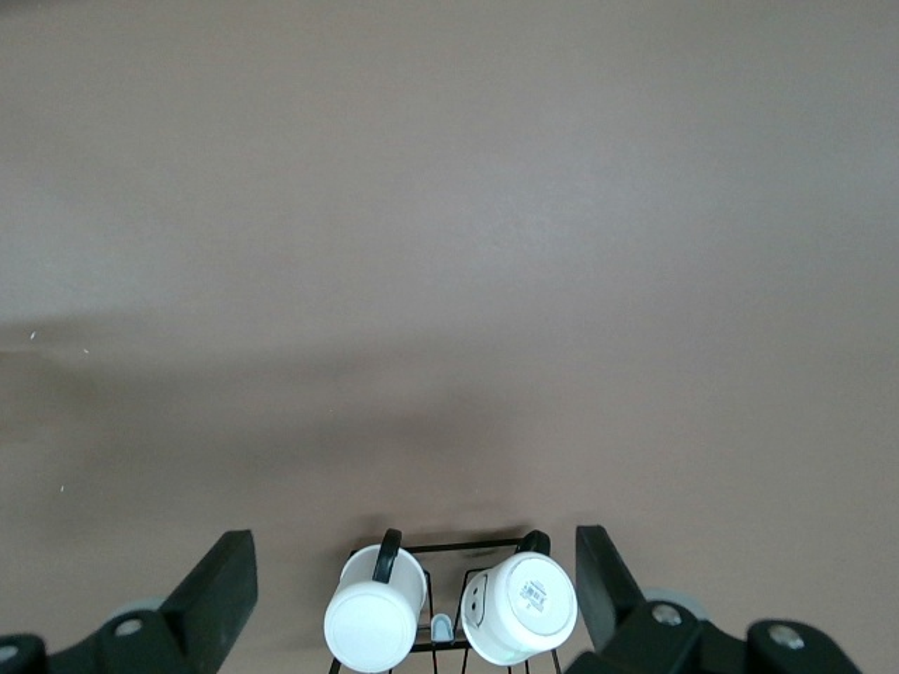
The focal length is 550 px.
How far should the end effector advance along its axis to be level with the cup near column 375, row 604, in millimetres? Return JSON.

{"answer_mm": 313}

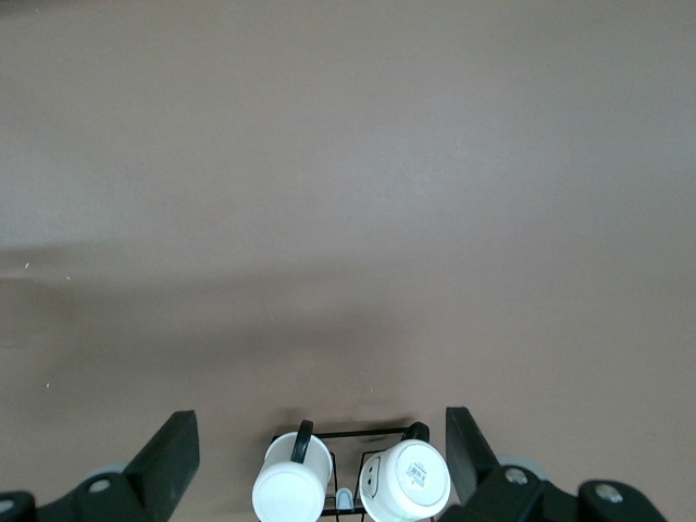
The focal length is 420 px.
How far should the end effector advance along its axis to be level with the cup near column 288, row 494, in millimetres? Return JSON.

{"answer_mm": 303}

